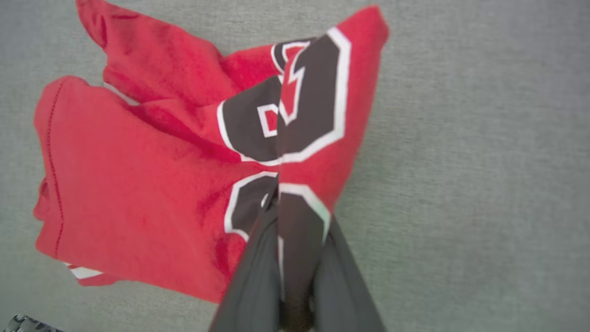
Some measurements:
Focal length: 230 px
how far away is the spot at pixel [417, 117] from the camera in this shot
Report lengths in cm. Use a full sentence. The spot at pixel [417, 117] appears at a camera distance of 13.6 cm.
Estimate the distance between the camera and the spot at pixel [403, 210]. Report lengths in cm. Use a full sentence. The picture puts the spot at pixel [403, 210] at a depth of 13.4 cm.
From where this photo was taken, how far away is the spot at pixel [427, 168] in cm? Use a full sentence. Seen from the camera, the spot at pixel [427, 168] lies at a depth of 13.3 cm.
How far is the spot at pixel [479, 204] from where the picture was taken in cm? Tell me briefly. The spot at pixel [479, 204] sits 12.9 cm from the camera.
